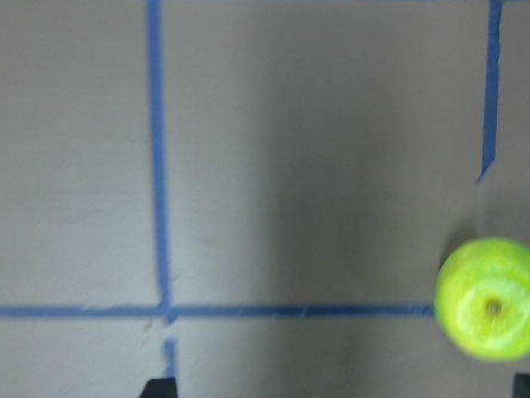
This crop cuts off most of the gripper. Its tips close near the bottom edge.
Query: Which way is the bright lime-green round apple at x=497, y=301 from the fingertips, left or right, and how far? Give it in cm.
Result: 12.0 to the right
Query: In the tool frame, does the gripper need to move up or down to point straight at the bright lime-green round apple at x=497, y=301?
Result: down
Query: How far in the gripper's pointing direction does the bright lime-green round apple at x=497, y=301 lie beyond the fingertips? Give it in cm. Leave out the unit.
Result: 20.9
